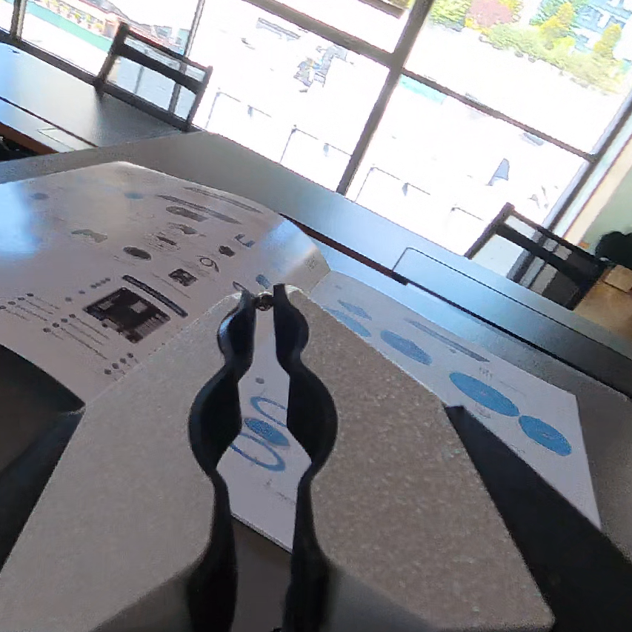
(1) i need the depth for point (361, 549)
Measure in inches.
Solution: Roughly 2.8 in.
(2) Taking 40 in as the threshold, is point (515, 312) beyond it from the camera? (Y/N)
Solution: N.
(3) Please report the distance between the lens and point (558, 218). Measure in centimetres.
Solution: Roughly 345.1 cm.
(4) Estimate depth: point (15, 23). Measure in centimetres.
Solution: Roughly 391.2 cm.
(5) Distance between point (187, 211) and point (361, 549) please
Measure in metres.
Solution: Roughly 0.380 m.
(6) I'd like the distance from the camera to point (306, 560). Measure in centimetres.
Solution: Roughly 7.3 cm.
